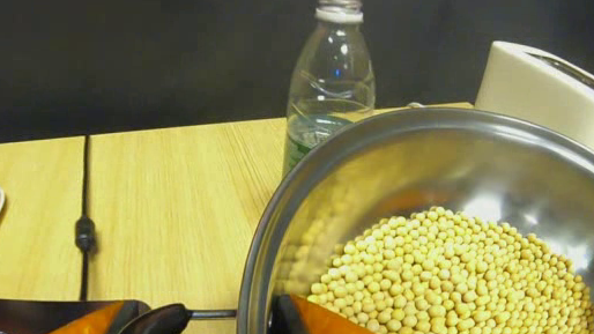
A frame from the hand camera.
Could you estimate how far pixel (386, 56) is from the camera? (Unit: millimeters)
613mm
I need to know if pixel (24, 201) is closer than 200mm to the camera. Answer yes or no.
no
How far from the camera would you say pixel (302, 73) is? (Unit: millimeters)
262mm
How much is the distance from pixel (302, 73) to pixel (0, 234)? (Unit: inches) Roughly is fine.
13in
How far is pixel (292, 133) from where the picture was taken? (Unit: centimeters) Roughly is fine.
28cm
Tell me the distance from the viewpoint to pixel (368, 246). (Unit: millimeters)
219mm
